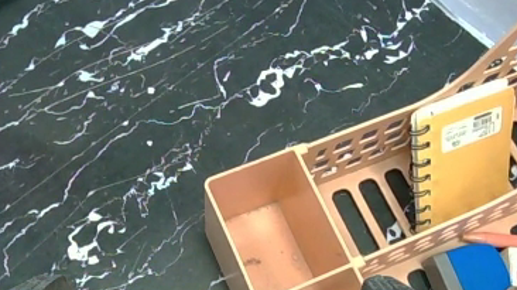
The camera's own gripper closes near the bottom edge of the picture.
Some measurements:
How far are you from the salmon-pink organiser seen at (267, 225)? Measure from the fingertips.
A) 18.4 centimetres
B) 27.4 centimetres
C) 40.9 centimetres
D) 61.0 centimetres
B) 27.4 centimetres
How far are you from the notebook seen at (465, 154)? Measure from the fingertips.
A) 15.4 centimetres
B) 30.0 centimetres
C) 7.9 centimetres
B) 30.0 centimetres
